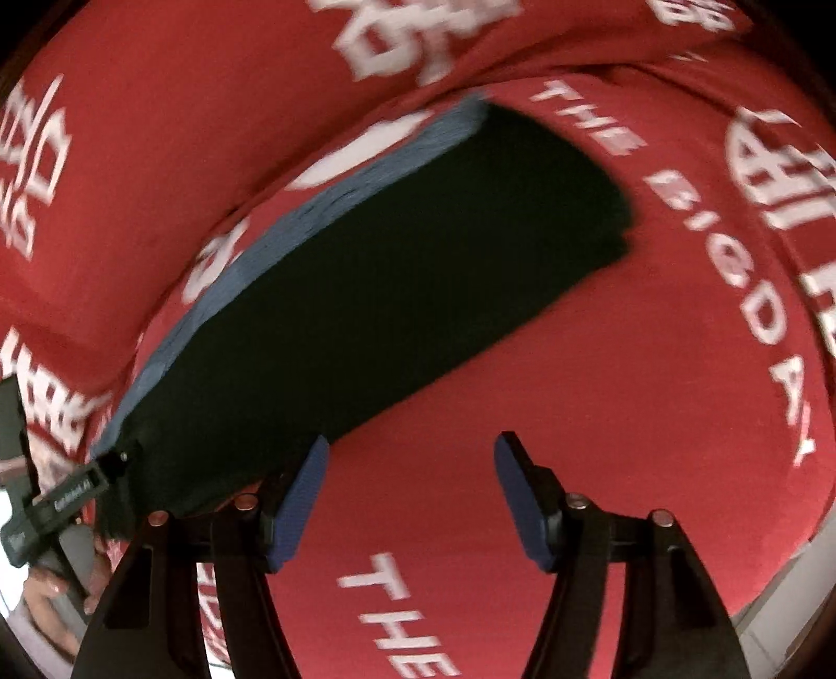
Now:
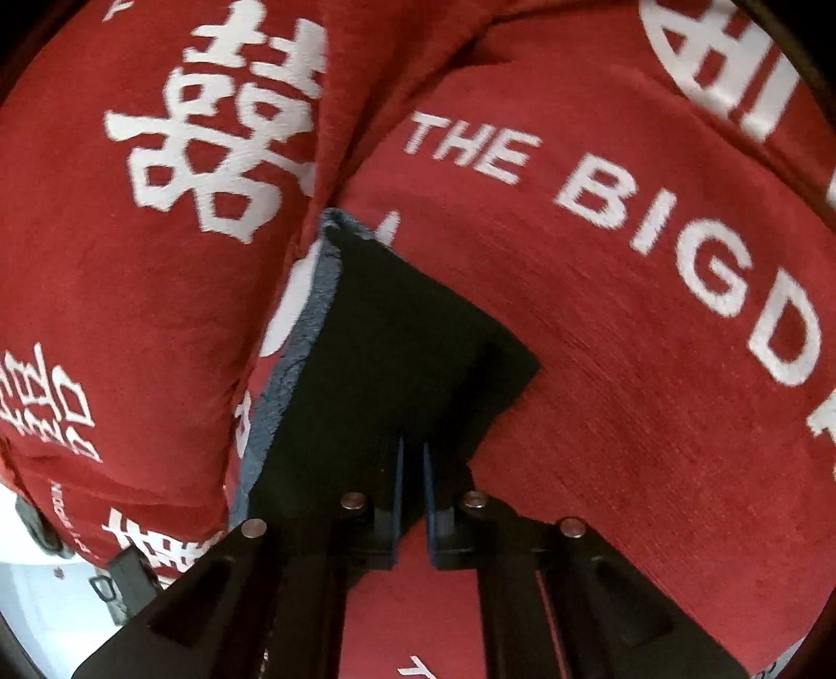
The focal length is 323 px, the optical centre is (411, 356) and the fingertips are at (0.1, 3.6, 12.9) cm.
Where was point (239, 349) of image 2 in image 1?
[265, 171]
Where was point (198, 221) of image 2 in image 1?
[337, 36]
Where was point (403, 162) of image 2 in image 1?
[528, 101]
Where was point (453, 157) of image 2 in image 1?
[572, 120]
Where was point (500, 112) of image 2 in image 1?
[617, 115]
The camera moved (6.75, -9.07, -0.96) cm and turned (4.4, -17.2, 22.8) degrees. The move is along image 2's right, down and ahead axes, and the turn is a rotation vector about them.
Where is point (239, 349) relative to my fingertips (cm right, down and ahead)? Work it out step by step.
In image 1: (265, 171)
Lens distortion: too large to triangulate
Estimated depth: about 29.3 cm
Right of the camera: about -17.3 cm
Down from the camera: about -0.8 cm
From the fingertips = (right, down, depth) - fingertips = (-17.3, -0.8, 29.3) - (0.1, 3.6, 12.9) = (-17.4, -4.4, 16.4) cm
Would the fingertips close on that exact spot? no
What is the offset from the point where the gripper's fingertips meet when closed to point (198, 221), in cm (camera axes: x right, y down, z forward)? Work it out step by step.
In image 1: (337, 36)
Lens distortion: too large to triangulate
Estimated depth: about 18.7 cm
Right of the camera: about -15.9 cm
Down from the camera: about -10.1 cm
From the fingertips = (right, down, depth) - fingertips = (-15.9, -10.1, 18.7) - (0.1, 3.6, 12.9) = (-16.0, -13.7, 5.8) cm
Would the fingertips close on that exact spot? no
